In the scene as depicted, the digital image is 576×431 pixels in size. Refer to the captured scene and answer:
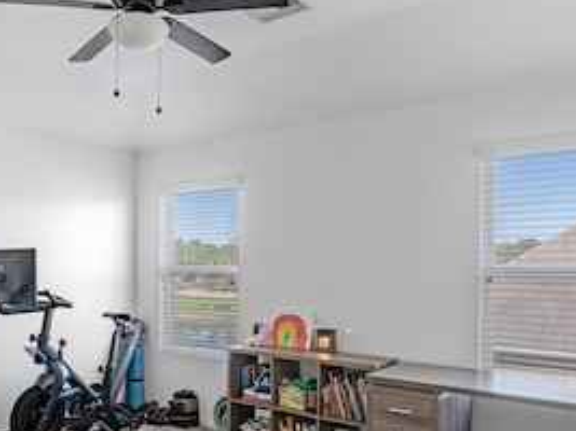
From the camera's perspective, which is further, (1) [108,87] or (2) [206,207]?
(2) [206,207]

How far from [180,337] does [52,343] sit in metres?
1.20

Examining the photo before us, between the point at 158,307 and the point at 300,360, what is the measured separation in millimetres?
1710

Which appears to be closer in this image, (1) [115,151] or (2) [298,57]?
(2) [298,57]

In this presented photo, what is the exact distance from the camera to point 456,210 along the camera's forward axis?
4087 mm

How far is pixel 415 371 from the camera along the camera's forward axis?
3.81 m

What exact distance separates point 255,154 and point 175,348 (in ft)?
6.27

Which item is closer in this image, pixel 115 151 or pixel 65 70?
pixel 65 70

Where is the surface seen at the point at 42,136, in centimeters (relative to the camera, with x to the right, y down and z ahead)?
(-210, -67, 477)

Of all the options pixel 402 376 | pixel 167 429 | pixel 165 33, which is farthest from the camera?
pixel 167 429

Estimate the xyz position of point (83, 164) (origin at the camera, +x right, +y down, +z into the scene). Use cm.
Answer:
(-187, -45, 512)

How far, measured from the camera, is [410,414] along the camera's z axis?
11.3 feet

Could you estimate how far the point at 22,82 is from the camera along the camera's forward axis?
3746 mm

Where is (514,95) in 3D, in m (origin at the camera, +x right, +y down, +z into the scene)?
(1.30, -0.69, 3.96)

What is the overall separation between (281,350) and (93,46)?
2624mm

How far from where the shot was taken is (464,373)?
12.5ft

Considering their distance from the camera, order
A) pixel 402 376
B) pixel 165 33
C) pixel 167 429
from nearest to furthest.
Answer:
pixel 165 33 → pixel 402 376 → pixel 167 429

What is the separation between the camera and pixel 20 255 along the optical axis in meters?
4.23

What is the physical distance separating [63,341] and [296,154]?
2.36 meters

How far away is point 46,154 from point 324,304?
8.60 ft

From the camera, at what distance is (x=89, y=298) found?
5100 millimetres

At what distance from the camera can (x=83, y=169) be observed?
511 cm

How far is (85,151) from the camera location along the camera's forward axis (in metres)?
5.15
